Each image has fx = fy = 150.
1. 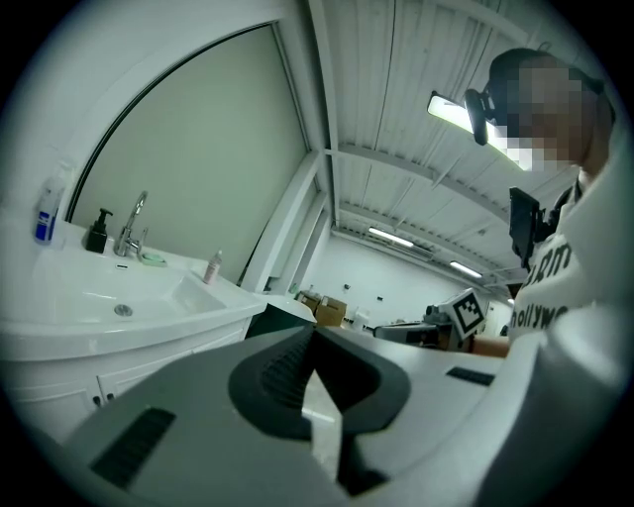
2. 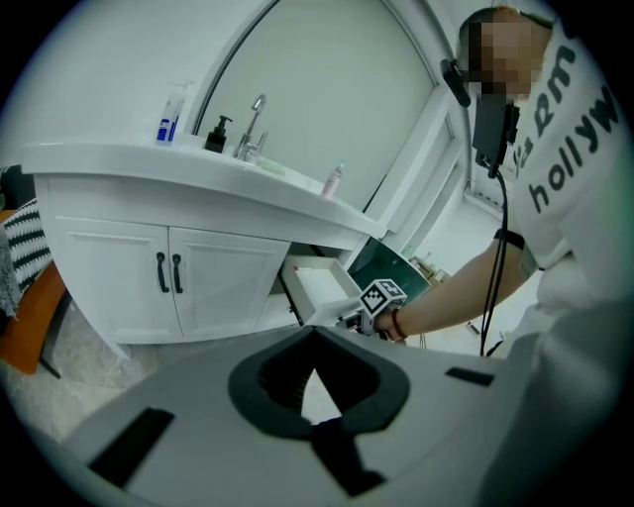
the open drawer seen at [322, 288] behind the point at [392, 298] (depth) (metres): 0.27
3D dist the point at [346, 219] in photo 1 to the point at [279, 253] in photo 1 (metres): 2.29
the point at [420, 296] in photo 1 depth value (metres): 3.78
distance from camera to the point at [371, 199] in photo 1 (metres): 2.84
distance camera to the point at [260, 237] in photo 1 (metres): 1.63
